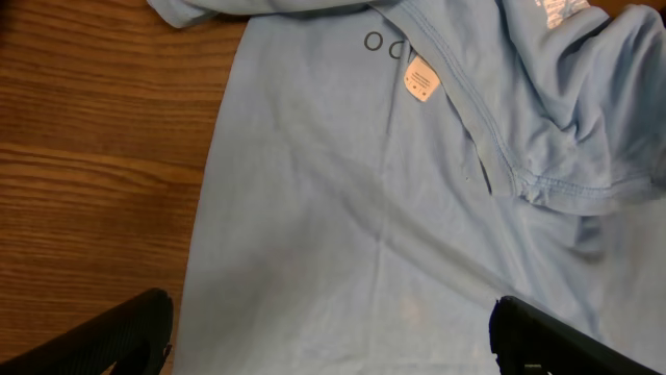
Which sits further from the lens, the point at (308, 110) or the point at (512, 234)?
point at (512, 234)
what's the real distance the point at (201, 126) to the point at (63, 159)
Give it in metres. Round it. Number only.
0.09
Camera-to-point at (321, 168) range in metres? Round it. Number only.
0.25
Could you estimate how far the point at (224, 166) is from the camera in metres? Round it. Number only.
0.24
What distance is the point at (63, 159) from the camera at in metres? Round it. Number only.
0.22
Work out how far the point at (512, 234) is from the point at (160, 235). Give it in metres. Round it. Number only.
0.28
